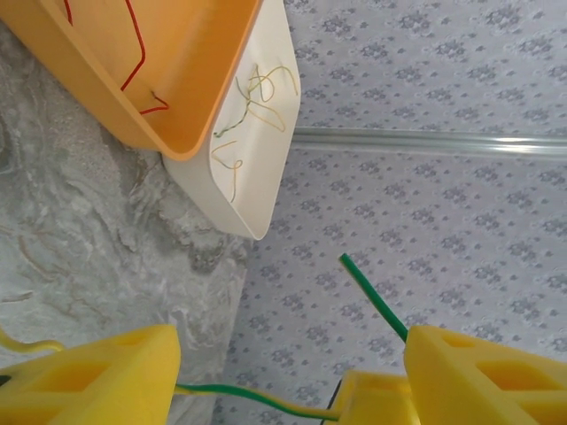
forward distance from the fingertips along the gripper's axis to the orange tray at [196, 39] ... 42.4 cm
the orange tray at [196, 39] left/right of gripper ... left
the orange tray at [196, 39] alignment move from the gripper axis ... left: 12.3 cm, then up: 8.2 cm
